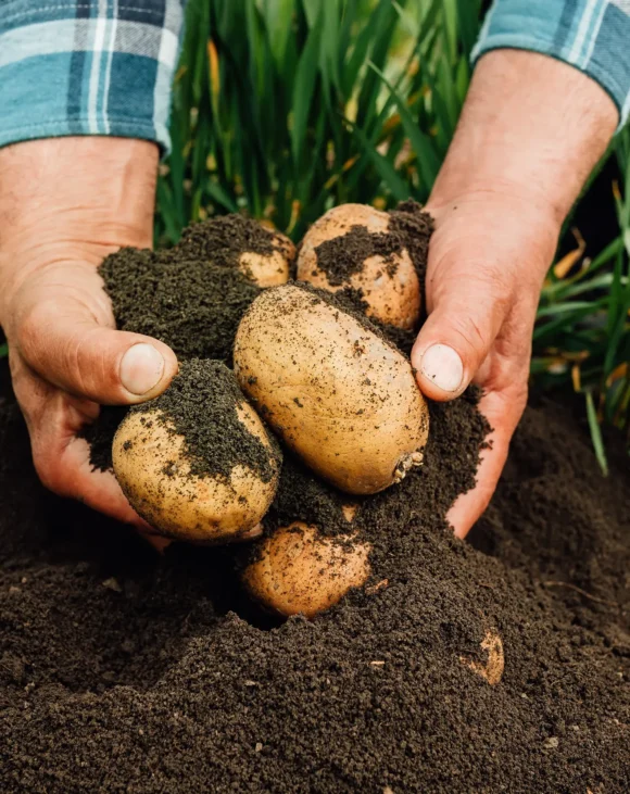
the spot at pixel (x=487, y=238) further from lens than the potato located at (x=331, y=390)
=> Yep
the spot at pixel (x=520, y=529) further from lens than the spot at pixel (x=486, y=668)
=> Yep
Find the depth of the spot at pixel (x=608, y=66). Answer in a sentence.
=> The spot at pixel (x=608, y=66) sits 0.666 meters from the camera.
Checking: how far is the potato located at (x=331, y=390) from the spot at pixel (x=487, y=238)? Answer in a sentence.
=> distance from the potato located at (x=331, y=390) to the spot at pixel (x=487, y=238) is roughly 0.148 meters
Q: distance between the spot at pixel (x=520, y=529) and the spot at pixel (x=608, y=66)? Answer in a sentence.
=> The spot at pixel (x=608, y=66) lies at a distance from the spot at pixel (x=520, y=529) of about 0.260 meters.
